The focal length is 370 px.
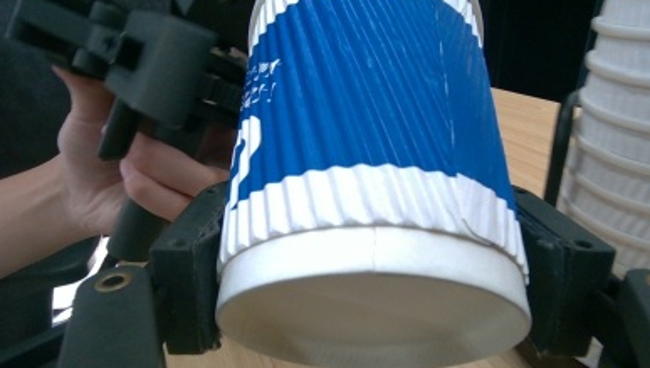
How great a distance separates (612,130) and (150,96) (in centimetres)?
16.3

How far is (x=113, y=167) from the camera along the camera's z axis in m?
0.19

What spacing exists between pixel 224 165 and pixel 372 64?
0.13 m

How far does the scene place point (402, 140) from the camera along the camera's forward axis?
61 mm

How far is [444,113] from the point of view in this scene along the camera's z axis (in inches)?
2.55

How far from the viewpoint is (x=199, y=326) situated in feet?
0.22

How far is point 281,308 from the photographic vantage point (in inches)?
2.46

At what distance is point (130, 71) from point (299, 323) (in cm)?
10.1

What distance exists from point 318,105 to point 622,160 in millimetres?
128

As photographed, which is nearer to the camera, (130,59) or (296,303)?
(296,303)

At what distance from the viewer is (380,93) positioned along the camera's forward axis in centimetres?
6.4

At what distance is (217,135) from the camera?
182 mm

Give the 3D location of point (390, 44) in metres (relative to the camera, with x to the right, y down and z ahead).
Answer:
(0.013, -0.027, 0.070)

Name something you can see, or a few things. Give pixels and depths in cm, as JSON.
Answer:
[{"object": "cup", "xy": [370, 108], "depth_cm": 6.3}]

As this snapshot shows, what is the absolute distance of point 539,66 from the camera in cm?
136.7

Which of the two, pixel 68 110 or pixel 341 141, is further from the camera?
pixel 68 110

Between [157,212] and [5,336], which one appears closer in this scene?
[157,212]

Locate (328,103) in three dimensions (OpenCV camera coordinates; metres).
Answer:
(0.001, -0.014, 0.065)
